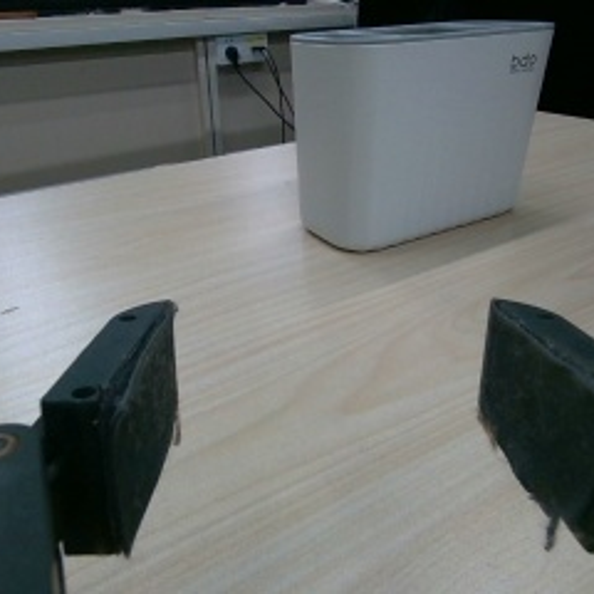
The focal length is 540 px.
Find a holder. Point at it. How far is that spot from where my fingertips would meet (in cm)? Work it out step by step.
Where the fingertips would meet: at (332, 332), depth ~ 11.4 cm
Holder: at (419, 122), depth ~ 27.8 cm
Ahead = object depth - fingertip depth = 27.8 - 11.4 = 16.4 cm
Right of the fingertips ~ 5.9 cm
Down from the fingertips ~ -9.8 cm
Straight-line distance = sqrt(ahead**2 + right**2 + down**2) = sqrt(16.4**2 + 5.9**2 + (-9.8)**2) = 20.0 cm
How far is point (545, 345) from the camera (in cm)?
8.4
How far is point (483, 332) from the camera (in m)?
0.23
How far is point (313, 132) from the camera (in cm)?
29.4
